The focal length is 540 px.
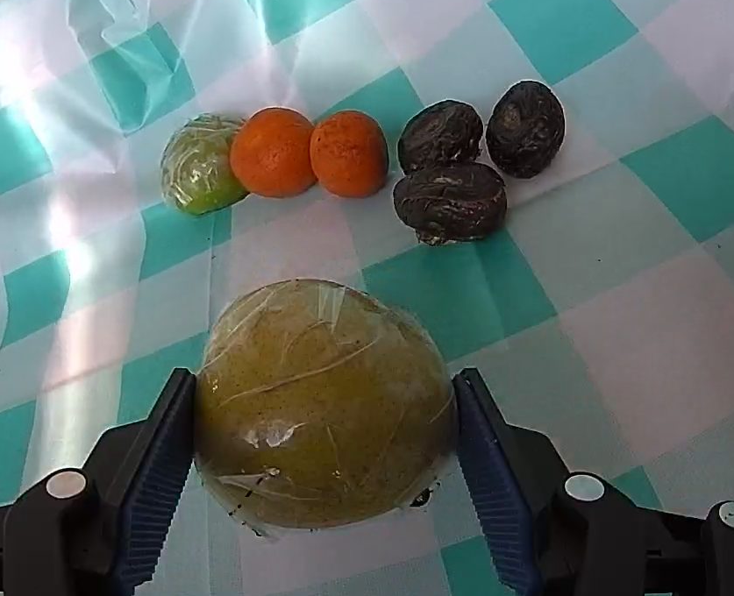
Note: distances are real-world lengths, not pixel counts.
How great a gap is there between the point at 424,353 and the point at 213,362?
0.144 feet

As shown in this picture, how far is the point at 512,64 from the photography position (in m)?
0.236

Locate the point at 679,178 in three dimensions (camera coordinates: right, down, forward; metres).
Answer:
(0.120, -0.042, 0.178)

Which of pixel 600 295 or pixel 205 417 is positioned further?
pixel 600 295

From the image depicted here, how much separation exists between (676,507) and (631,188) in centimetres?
12.0

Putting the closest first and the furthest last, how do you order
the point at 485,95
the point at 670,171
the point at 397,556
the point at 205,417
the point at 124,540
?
the point at 124,540, the point at 205,417, the point at 397,556, the point at 670,171, the point at 485,95

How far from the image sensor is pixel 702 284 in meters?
0.148

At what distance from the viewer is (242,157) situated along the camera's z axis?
24.1 cm

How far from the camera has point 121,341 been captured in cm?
23.3

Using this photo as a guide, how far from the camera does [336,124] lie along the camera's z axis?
0.726 ft

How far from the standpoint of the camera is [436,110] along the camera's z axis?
0.705 ft

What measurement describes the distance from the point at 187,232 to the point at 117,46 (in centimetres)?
12.9

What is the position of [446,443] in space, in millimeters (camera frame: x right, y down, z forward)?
(17, 30, 108)

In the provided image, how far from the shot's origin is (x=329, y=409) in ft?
0.324

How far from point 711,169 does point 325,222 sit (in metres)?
0.165

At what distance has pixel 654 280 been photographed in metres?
0.157

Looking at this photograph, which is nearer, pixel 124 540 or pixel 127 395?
pixel 124 540

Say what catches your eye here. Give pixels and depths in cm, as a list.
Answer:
- wrapped green fruit (199, 164): 25.8 cm
- teal-and-white cloth (673, 105): 19.9 cm
